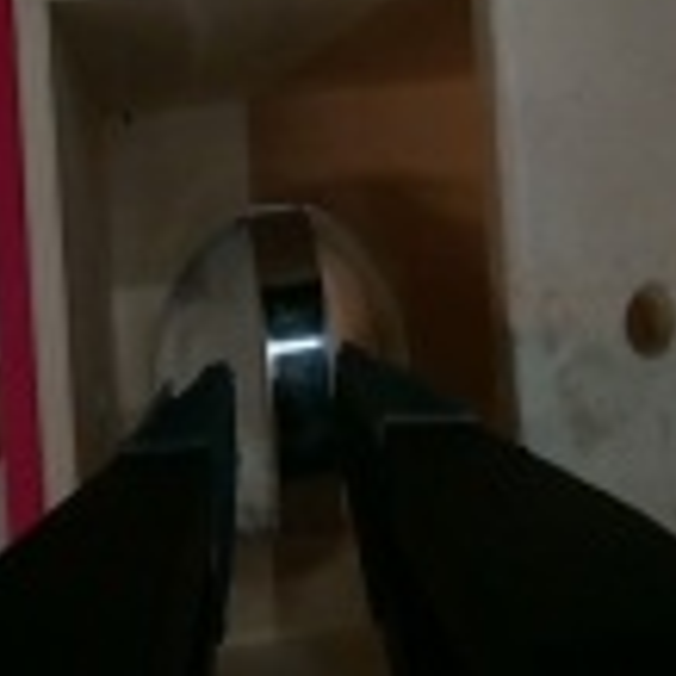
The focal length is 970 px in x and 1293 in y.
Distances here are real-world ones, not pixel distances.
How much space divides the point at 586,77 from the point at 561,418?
1.58 inches

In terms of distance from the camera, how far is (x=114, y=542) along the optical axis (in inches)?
3.56

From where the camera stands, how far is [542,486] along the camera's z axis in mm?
100

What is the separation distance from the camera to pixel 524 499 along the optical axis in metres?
0.097

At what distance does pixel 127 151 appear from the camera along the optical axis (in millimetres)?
247

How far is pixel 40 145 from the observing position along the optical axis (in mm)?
152

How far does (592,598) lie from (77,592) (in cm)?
4.3

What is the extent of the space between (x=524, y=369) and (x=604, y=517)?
0.060 m

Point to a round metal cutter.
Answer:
(282, 300)

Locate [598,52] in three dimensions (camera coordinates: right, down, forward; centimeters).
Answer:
(4.0, -3.4, 15.6)

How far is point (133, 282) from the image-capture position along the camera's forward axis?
245mm

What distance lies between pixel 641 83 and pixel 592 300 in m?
0.027

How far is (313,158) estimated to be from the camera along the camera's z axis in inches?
9.96

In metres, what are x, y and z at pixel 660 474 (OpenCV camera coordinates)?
(0.049, 0.016, 0.156)

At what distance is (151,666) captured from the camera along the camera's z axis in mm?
75
